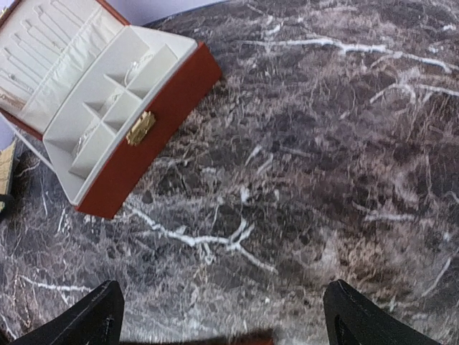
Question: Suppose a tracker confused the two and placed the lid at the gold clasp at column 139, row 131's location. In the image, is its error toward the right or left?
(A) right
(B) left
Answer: A

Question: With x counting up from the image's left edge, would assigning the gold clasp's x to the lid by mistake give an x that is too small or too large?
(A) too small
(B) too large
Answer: B

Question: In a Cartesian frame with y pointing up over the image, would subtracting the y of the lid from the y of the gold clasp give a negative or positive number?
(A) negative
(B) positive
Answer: A

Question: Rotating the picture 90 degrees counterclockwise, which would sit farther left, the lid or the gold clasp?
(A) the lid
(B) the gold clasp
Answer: A

